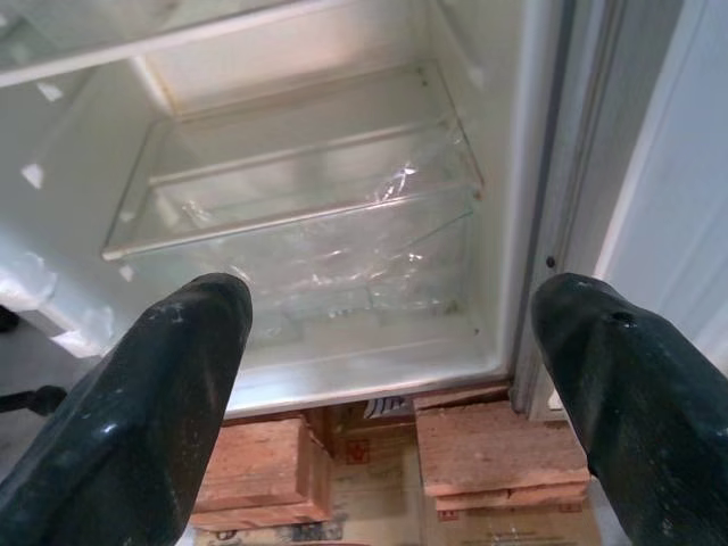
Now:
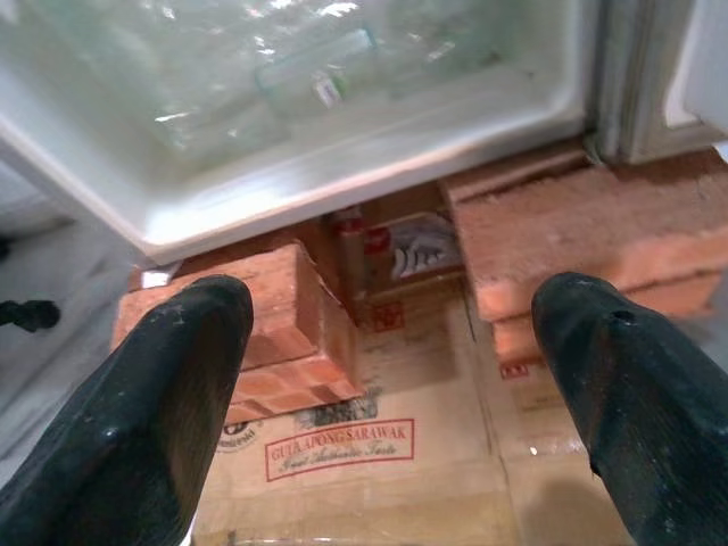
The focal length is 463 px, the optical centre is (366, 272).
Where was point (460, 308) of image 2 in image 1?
[413, 454]
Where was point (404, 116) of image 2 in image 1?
[387, 343]
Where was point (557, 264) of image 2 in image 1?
[479, 477]
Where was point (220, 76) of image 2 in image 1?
[259, 305]
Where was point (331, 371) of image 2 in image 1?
[314, 509]
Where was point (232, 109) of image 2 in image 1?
[263, 320]
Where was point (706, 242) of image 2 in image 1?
[572, 474]
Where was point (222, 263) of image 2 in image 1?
[240, 424]
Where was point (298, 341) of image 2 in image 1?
[294, 497]
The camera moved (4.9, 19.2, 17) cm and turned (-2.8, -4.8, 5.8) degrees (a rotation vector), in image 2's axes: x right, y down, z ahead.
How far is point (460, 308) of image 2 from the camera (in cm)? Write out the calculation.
In image 1: (413, 454)
Lens distortion: small
Corrected for the turn = (413, 454) rotated by (2.8, 4.8, -5.8) degrees = (468, 423)
Parallax in y = 423 - 308 = 115 px
Pixels from centre = 423 - 272 = 151 px
Depth = (focal length * move down - pixels from centre * move ahead) / parallax = (463 * 19.2 - 151 * 17) / 115 = (8889.6 - 2567) / 115 = 6322.6 / 115 = 55.0 cm
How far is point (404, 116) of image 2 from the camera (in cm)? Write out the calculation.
In image 1: (387, 343)
Lens distortion: small
Corrected for the turn = (387, 343) rotated by (2.8, 4.8, -5.8) degrees = (432, 316)
Parallax in y = 316 - 116 = 200 px
Pixels from centre = 316 - 272 = 44 px
Depth = (focal length * move down - pixels from centre * move ahead) / parallax = (463 * 19.2 - 44 * 17) / 200 = (8889.6 - 748) / 200 = 8141.6 / 200 = 40.7 cm
